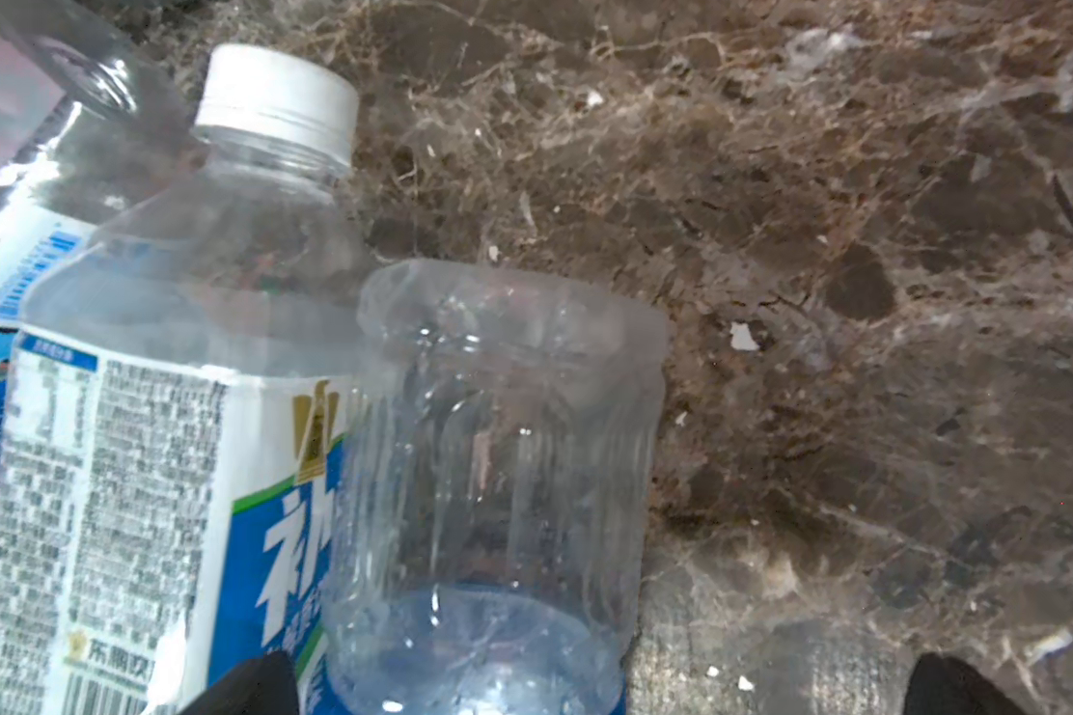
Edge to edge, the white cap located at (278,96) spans 0.016 metres.
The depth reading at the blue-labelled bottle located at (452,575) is 0.115 metres.
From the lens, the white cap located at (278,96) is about 0.131 metres away.
